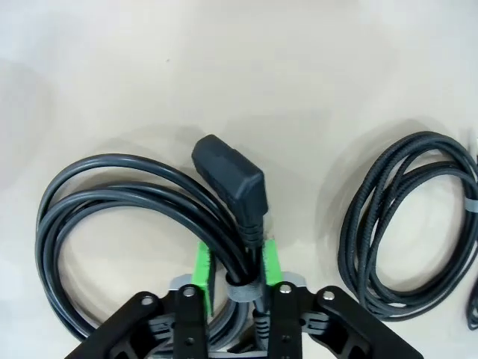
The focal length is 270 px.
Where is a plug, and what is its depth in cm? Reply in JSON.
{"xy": [233, 176], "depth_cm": 10.9}
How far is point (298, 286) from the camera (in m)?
0.105
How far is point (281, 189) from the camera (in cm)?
14.7
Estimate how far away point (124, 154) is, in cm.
13.3
